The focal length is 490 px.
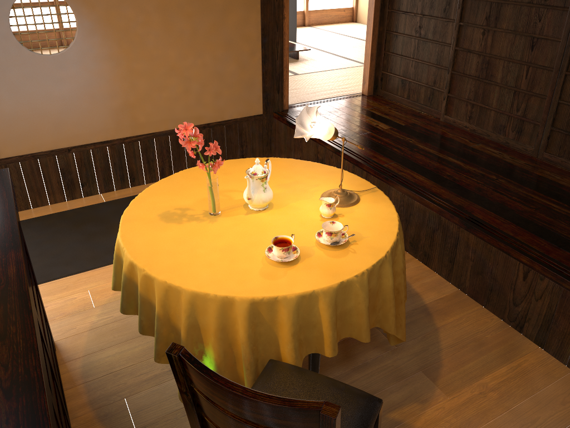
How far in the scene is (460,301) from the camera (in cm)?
285

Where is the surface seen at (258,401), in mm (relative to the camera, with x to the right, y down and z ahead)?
(-58, 442, 1083)

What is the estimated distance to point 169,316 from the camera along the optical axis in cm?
194

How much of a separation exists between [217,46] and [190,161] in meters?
1.00

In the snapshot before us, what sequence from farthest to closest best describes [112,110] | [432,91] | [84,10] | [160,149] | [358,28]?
1. [358,28]
2. [432,91]
3. [160,149]
4. [112,110]
5. [84,10]

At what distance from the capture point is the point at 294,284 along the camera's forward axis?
1859 millimetres

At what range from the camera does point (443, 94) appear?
4312 millimetres

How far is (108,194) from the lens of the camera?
13.3 ft

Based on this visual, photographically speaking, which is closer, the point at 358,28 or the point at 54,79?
the point at 54,79

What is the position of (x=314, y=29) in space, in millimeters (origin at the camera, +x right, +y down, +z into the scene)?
(526, -2998, 8718)

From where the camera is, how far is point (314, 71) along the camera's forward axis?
5.97 m

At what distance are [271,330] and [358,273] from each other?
0.40 m

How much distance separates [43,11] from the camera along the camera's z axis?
41.0 feet

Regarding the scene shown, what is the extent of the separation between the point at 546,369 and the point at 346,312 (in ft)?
3.85

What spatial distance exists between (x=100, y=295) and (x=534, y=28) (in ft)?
11.0

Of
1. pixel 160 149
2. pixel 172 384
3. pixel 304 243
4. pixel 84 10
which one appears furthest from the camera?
pixel 160 149

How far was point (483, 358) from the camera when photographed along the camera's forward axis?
8.07ft

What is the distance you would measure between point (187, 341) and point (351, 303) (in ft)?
2.15

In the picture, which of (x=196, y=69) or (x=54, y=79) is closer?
(x=54, y=79)

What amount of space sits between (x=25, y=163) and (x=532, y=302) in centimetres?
348

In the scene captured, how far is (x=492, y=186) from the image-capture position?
3179 millimetres

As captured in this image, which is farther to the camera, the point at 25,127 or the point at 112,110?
the point at 112,110

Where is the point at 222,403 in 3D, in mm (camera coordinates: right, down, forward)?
(-147, 484, 1171)
